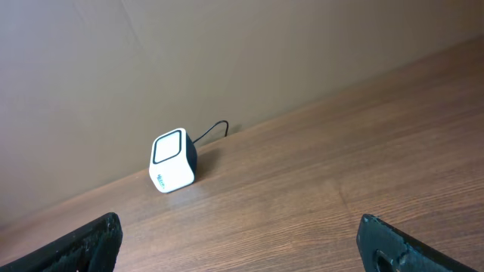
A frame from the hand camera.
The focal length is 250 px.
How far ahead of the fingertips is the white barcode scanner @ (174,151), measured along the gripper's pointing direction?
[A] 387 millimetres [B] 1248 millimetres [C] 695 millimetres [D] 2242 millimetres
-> [A]
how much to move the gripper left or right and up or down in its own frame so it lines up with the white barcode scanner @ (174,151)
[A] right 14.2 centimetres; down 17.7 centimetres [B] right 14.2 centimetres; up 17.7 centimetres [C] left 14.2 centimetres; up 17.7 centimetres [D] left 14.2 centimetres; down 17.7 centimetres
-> [D]
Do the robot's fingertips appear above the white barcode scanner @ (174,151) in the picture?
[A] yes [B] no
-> [B]
